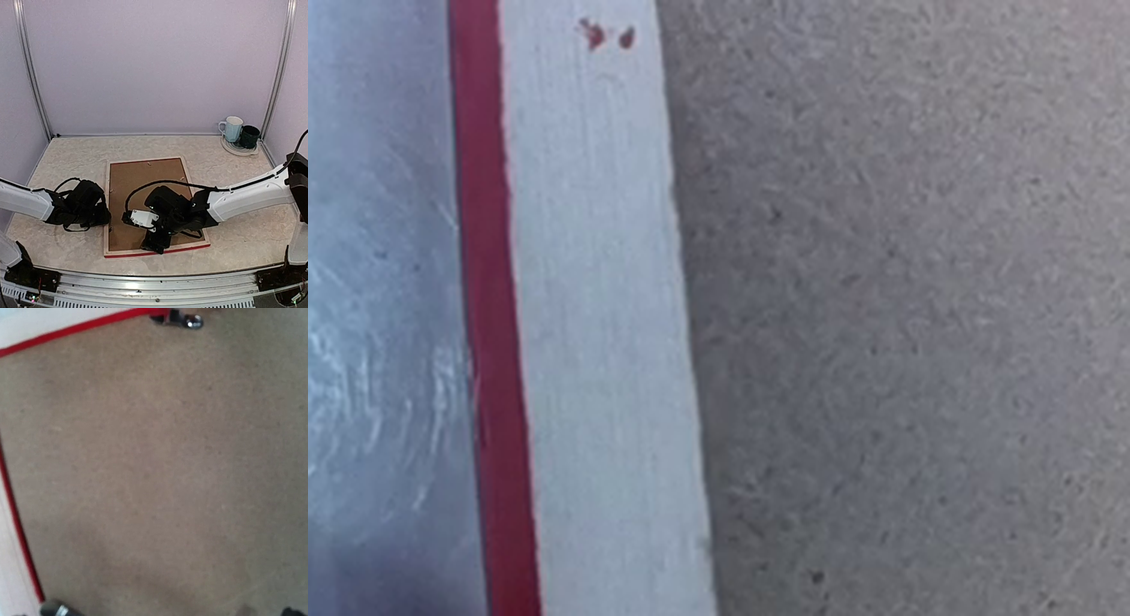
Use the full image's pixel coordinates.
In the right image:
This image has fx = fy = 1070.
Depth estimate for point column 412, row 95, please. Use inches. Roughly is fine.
Looks like 4 inches.
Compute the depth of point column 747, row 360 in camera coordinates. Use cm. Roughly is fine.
Somewhere near 11 centimetres.
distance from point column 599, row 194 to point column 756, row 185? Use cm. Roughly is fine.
Close to 3 centimetres.
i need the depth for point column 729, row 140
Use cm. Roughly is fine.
It's roughly 11 centimetres from the lens.
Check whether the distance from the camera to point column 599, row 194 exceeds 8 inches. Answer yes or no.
no
